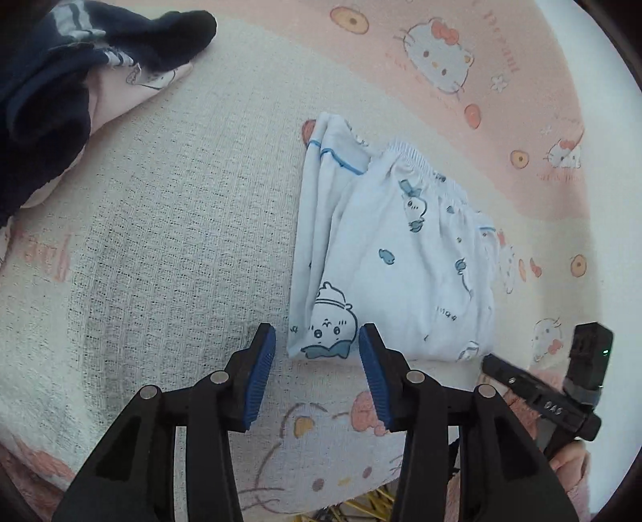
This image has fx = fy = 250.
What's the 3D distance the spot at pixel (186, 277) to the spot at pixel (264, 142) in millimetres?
93
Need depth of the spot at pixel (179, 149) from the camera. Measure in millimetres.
109
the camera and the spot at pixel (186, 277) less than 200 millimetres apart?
yes
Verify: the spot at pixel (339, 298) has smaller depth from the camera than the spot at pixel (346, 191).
yes
